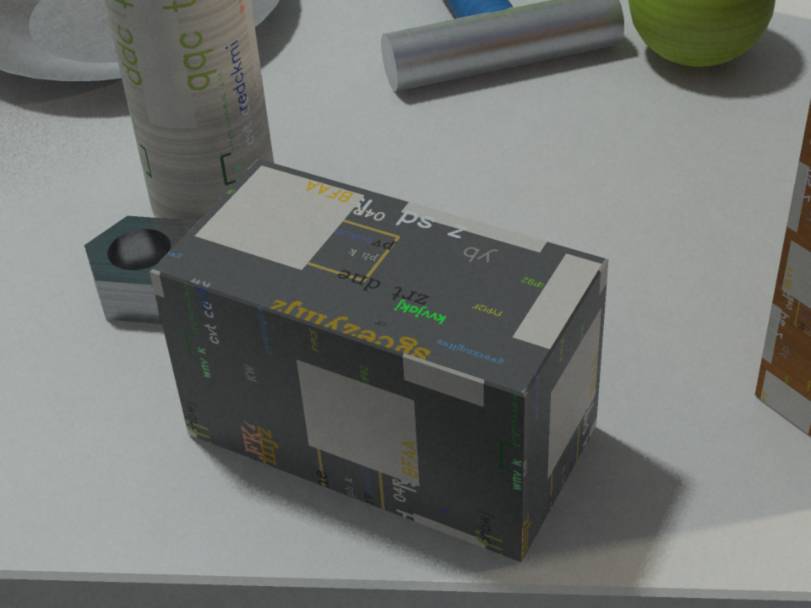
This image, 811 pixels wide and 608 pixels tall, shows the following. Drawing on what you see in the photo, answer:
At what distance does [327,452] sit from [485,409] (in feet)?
0.240

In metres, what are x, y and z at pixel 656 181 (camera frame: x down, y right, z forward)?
(-0.051, 0.105, 0.562)

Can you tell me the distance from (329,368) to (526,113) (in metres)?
0.236

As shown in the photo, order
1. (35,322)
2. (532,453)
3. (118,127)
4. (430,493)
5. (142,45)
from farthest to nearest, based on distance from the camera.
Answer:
(118,127) → (35,322) → (142,45) → (430,493) → (532,453)

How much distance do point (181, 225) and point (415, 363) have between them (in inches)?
6.77

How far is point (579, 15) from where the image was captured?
0.617 m

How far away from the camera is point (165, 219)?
0.526 meters

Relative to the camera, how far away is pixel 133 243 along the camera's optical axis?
52.6 cm

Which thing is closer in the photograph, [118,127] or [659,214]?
[659,214]

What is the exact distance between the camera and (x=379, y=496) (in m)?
0.437

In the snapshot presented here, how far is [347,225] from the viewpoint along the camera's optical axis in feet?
1.405

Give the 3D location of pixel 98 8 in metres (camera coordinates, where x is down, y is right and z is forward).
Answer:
(-0.150, -0.155, 0.680)

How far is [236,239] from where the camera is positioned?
426mm

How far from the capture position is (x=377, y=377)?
0.397 m

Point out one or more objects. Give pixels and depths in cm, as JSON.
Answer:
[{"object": "box", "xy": [387, 350], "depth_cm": 38.7}]

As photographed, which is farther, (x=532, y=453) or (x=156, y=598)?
(x=156, y=598)

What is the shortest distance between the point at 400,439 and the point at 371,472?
2.5 cm

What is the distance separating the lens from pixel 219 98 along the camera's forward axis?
502 mm
